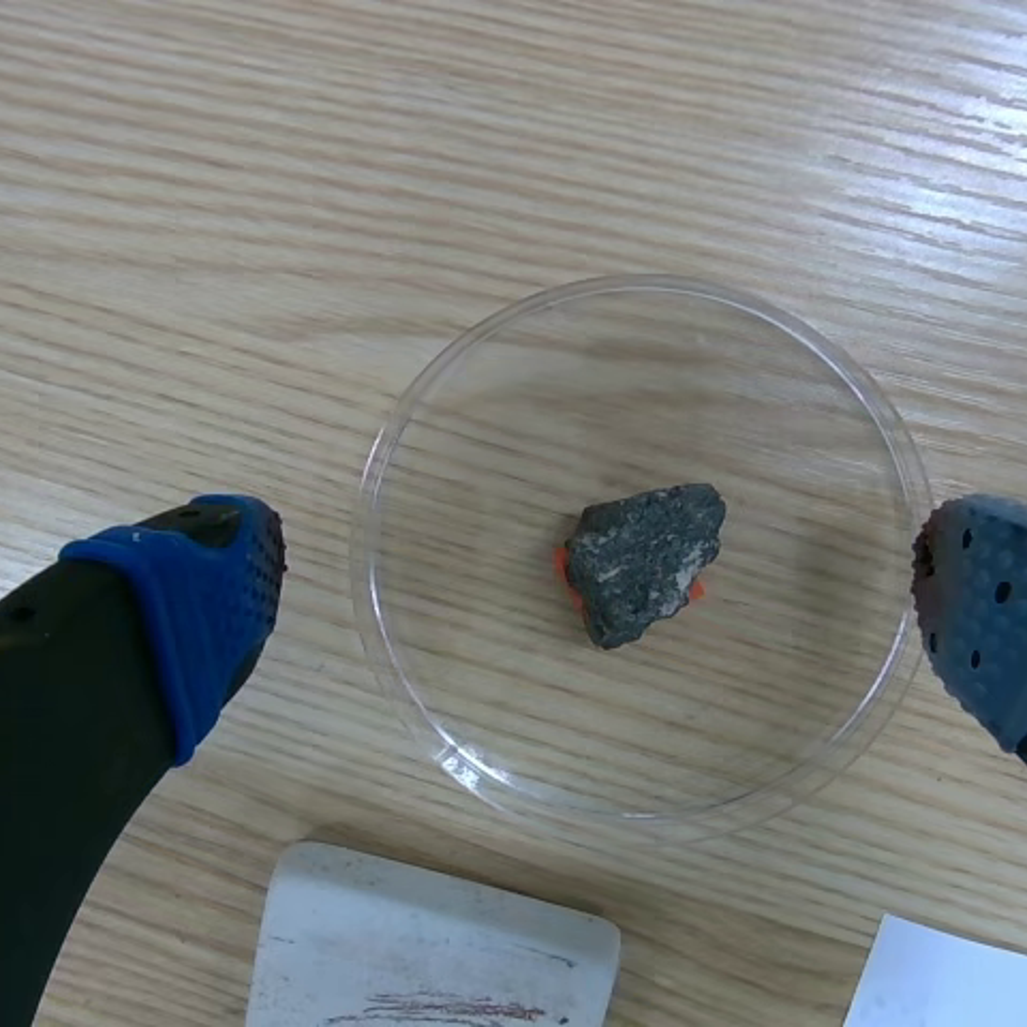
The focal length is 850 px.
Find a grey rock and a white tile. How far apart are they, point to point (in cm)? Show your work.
Grey rock: at (647, 563), depth ≈ 13.1 cm
White tile: at (433, 957), depth ≈ 14.6 cm
Gap in the image plane ≈ 7.8 cm
Depth gap = 14.6 - 13.1 = 1.5 cm
Distance = sqrt(gap in the image plane^2 + depth gap^2) = sqrt(7.8^2 + 1.5^2) = 7.9 cm
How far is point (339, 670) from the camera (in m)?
0.156
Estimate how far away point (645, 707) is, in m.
0.148
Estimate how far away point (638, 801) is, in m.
0.151
